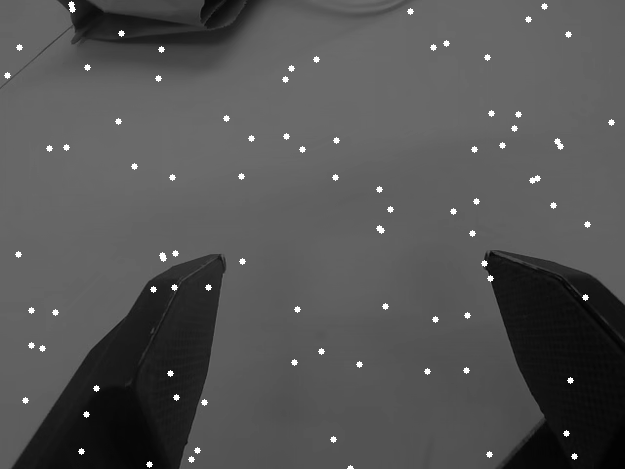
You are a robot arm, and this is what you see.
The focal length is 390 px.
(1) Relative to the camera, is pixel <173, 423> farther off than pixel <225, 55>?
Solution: no
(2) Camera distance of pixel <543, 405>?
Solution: 7.7 cm
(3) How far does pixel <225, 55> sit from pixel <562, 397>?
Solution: 23.2 cm
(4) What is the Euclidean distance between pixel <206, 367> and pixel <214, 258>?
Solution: 2.6 cm
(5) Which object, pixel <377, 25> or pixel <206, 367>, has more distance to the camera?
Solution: pixel <377, 25>
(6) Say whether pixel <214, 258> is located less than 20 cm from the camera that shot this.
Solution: yes
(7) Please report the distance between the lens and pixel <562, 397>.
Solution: 7.1 cm
